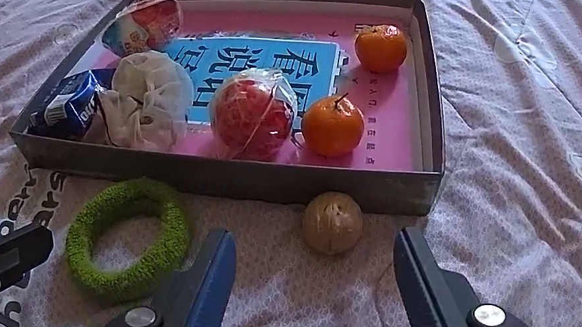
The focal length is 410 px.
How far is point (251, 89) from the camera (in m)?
0.23
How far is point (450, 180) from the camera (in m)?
0.25
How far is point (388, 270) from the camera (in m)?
0.21
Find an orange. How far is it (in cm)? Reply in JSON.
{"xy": [334, 125], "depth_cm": 24.0}
